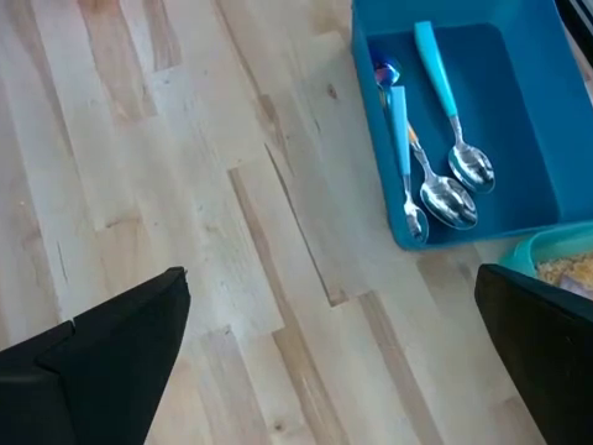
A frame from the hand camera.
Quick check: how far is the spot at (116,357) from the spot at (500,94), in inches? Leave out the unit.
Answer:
17.5
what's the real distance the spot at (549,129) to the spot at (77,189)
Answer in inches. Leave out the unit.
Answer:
17.9
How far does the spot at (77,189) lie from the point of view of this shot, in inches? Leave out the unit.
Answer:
15.0
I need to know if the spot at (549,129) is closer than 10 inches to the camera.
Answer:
No
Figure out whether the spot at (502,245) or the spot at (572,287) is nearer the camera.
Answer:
spot at (572,287)
